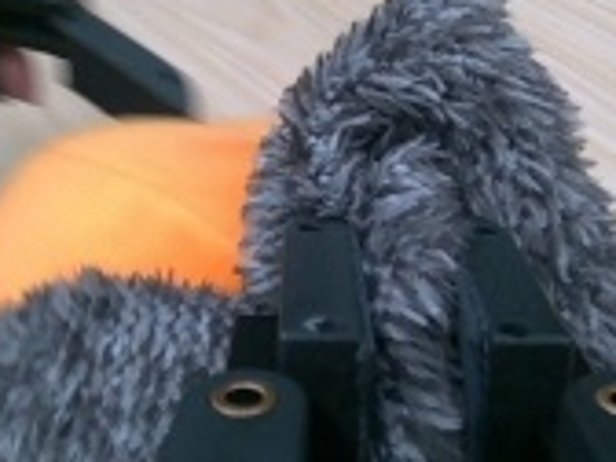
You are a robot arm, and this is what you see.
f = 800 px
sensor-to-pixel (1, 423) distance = 0.089 metres
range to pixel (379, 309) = 0.088 metres
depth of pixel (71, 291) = 0.098 metres
